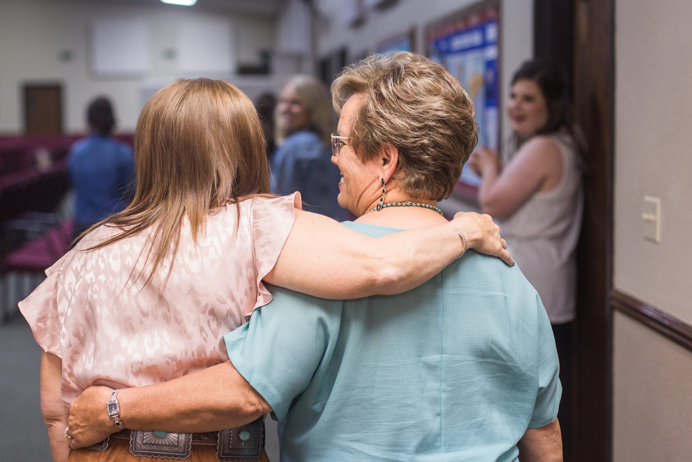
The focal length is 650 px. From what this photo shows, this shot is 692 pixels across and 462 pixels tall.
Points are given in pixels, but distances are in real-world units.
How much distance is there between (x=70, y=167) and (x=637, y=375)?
135 inches

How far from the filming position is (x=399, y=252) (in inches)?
37.9

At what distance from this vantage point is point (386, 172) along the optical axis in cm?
110

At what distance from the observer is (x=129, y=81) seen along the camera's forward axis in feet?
52.6

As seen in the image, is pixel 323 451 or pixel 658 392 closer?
pixel 323 451

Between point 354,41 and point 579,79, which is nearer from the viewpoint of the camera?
point 579,79

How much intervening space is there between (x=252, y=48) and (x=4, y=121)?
253 inches

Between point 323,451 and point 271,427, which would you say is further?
point 271,427

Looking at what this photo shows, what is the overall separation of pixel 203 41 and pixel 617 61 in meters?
15.4

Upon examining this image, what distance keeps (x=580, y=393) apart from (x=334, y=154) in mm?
1730

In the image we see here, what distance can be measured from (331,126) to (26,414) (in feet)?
6.84

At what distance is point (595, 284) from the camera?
229 centimetres

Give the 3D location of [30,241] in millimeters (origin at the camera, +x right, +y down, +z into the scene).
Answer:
(-3309, 110, 6705)

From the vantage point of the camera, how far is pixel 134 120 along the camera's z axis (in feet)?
53.1

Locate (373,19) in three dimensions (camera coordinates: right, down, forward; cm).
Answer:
(26, -195, 599)

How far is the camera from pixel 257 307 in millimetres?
995

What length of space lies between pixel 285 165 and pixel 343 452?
2376 millimetres

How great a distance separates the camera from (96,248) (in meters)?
1.04

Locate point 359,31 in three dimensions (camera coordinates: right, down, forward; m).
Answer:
(0.14, -2.07, 6.75)

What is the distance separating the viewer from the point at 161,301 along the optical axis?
101 centimetres

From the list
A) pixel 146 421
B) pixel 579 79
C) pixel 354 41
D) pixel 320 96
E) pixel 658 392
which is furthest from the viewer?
pixel 354 41

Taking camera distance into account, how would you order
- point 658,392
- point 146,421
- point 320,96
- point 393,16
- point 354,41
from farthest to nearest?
point 354,41 > point 393,16 > point 320,96 > point 658,392 > point 146,421

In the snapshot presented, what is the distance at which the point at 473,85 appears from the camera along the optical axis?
11.9 feet
